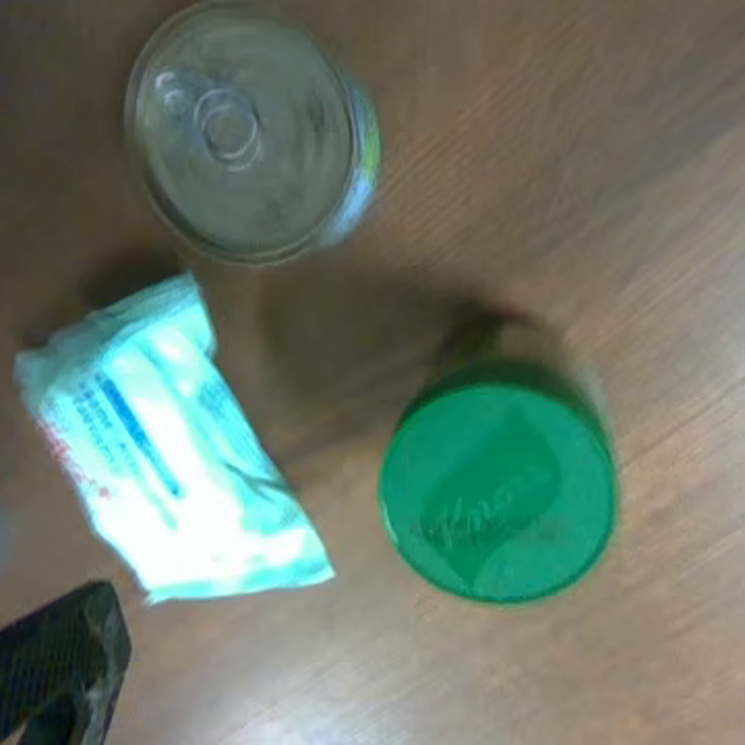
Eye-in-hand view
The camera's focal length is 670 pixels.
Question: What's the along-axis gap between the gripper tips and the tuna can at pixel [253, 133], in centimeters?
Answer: 15.2 cm

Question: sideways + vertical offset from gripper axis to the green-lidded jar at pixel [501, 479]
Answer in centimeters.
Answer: 0.8 cm to the right and 2.9 cm down

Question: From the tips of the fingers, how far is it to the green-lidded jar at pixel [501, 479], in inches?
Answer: 3.3 in

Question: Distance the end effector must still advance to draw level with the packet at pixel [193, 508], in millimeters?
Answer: 127 mm

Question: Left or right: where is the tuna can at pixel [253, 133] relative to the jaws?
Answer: left

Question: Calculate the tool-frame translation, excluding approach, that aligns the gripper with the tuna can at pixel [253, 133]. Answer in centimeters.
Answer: 7.0 cm to the left and 5.1 cm up

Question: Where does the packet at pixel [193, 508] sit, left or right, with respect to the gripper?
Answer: left

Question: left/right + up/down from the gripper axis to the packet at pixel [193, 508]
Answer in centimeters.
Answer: 10.1 cm to the left and 7.5 cm down

